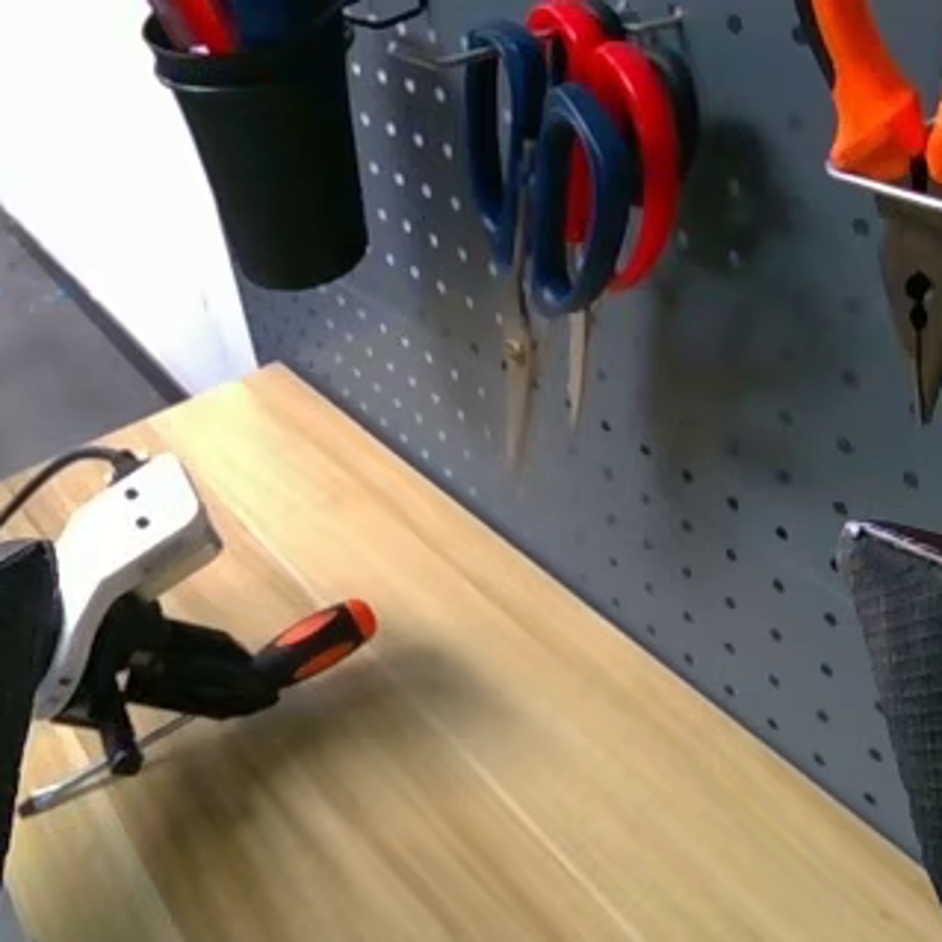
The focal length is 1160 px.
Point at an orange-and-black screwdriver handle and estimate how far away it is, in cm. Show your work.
Position in the image: (317, 642)
Edges: (260, 672), (374, 615)
Apparent size = √((374 - 260)² + (672 - 615)²) = 127 px
Actual size ≈ 5.8 cm
Distance = focal length · actual size / apparent size = 1160 · 5.8 / 127 = 53.0 cm
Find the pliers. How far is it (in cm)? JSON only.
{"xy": [934, 175], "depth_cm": 24.4}
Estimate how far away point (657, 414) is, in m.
0.43
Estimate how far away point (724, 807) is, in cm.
45.4
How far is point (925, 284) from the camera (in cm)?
27.3
